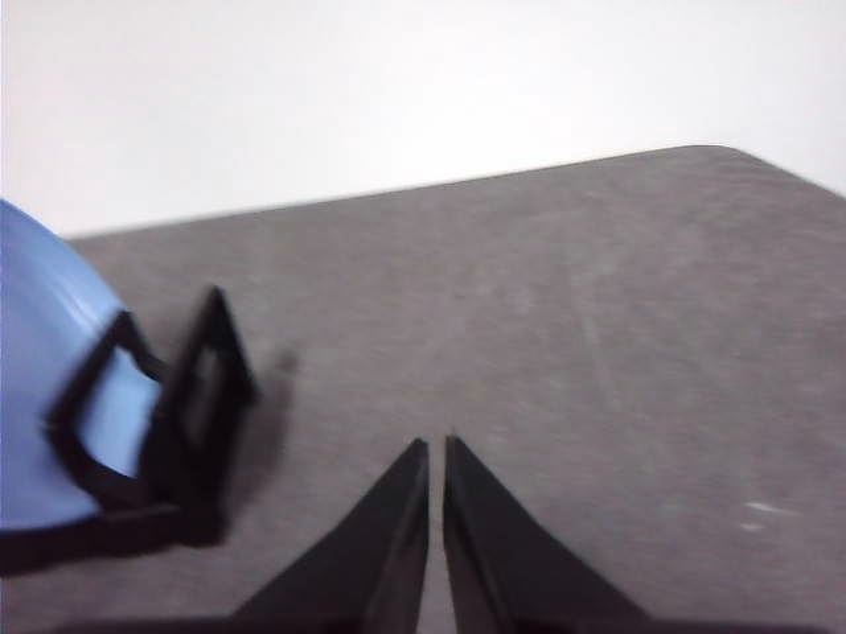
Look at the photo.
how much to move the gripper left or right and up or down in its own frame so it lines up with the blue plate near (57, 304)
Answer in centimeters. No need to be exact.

left by 21 cm, then down by 5 cm

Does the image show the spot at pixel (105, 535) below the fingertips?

yes

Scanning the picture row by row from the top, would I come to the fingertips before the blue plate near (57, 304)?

no

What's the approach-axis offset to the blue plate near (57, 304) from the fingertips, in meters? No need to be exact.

approximately 0.22 m

